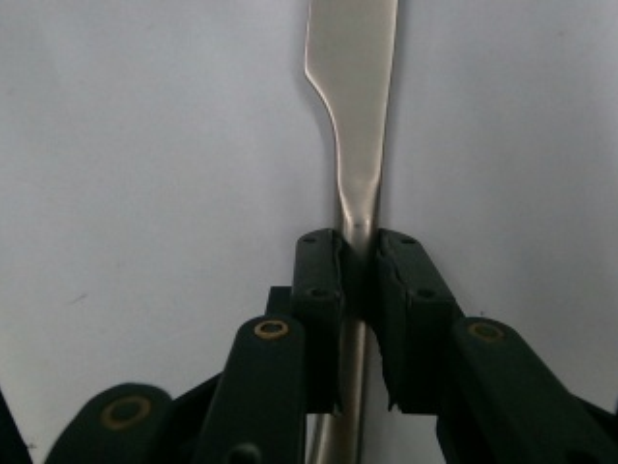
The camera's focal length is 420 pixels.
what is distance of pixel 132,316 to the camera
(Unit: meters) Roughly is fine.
about 0.11m
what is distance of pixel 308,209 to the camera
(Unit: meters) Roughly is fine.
about 0.11m
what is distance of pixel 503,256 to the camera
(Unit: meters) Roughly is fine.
about 0.11m
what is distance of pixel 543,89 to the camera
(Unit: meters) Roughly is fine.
about 0.10m
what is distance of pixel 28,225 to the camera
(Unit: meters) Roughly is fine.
about 0.11m
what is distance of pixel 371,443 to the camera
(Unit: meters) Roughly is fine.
about 0.10m
